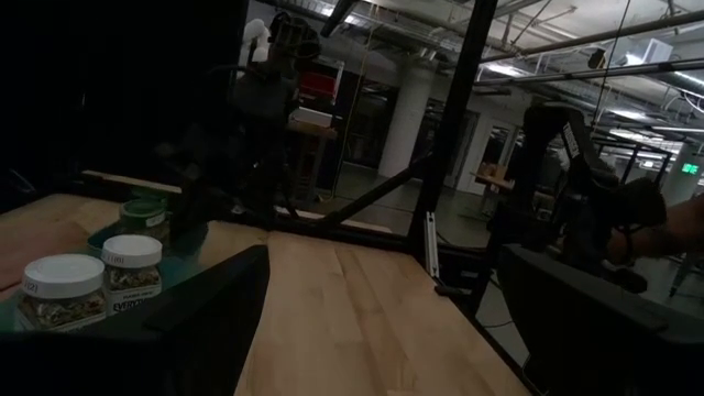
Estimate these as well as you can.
Question: Vertical offset of the white-lidded spice jar @ <62, 298> w.r.t. gripper axis, end-effector frame.
Answer: Offset is 8.9 cm down.

Question: What's the left-right and up-down distance between where the gripper is pointing and the lid @ <64, 275>?
Answer: Move 21.3 cm to the left and 7.7 cm down.

Question: Relative to the gripper, how far over to the left or right is the white-lidded spice jar @ <62, 298>?
Answer: Approximately 21.1 cm to the left.

Question: With 30 cm more along my pointing direction, would I still be short of the white-lidded spice jar @ <62, 298>?
Answer: No

Question: Please estimate how far the lid @ <64, 275> lies ahead of the gripper tips along its pointing axis.
Answer: Around 11.6 cm to go.

